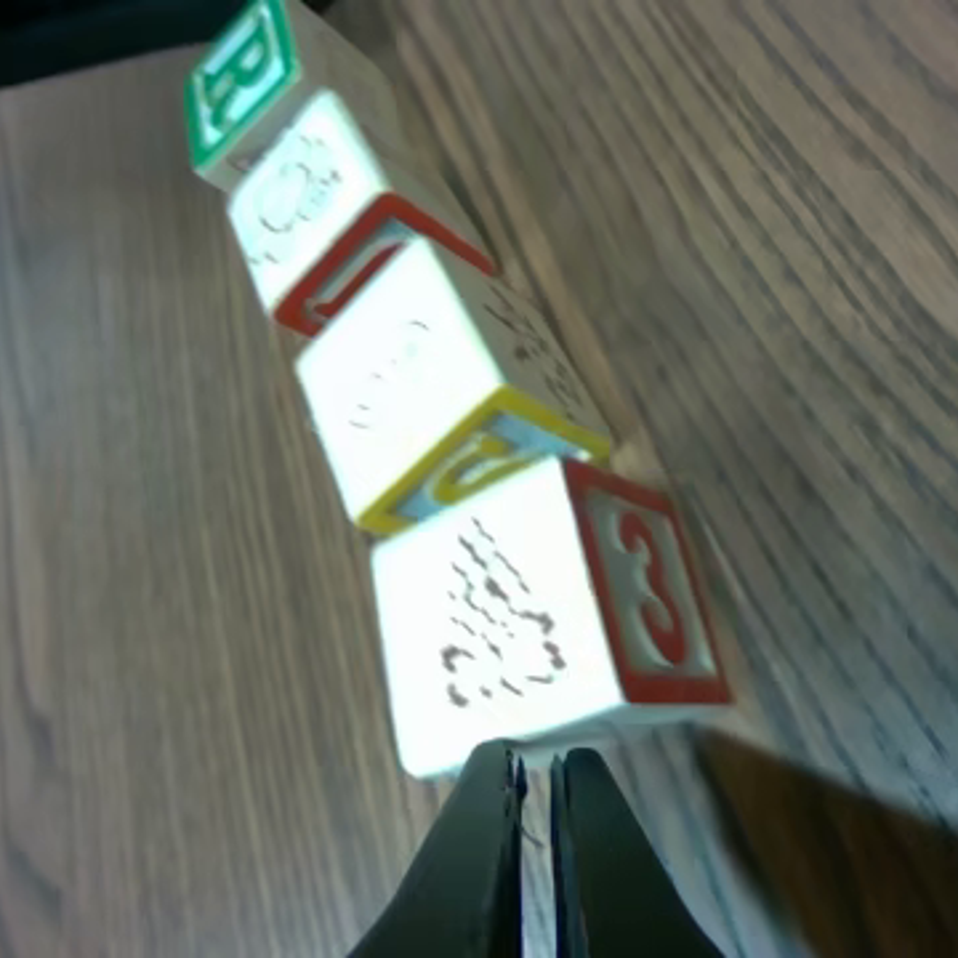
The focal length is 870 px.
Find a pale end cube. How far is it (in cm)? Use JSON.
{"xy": [541, 597], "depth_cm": 9.5}
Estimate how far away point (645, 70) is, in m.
0.147
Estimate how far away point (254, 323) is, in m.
0.195
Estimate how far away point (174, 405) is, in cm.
20.5
